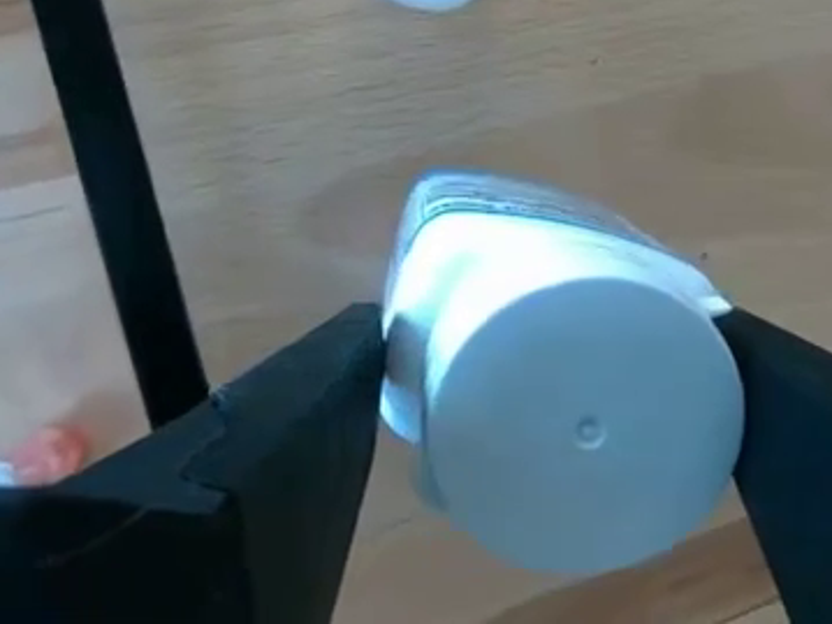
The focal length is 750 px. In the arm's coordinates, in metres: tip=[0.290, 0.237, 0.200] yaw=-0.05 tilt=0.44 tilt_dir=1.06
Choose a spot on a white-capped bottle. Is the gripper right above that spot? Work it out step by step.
White-capped bottle: at (557, 404)
Where the gripper would land: (561, 344)
Offset right in the image ≈ -0.009 m
Offset up in the image ≈ -0.002 m
Image right, in the arm's axes = (cos(yaw), sin(yaw)) = (cos(-0.05), sin(-0.05)) = (0.999, -0.050)
Image up, in the arm's axes = (-sin(yaw), cos(yaw)) = (0.050, 0.999)
Move = offset right × image right + offset up × image up = -0.009 × (0.999, -0.050) + (-0.002) × (0.050, 0.999) = (-0.009, -0.002) m
Goal = tip + move = (0.290, 0.237) + (-0.009, -0.002) = (0.281, 0.235) m
Length of the move = √((-0.009)² + (-0.002)²) = 0.009 m
Lined up (within 0.02 m)? 0.009 < 0.02, so yes
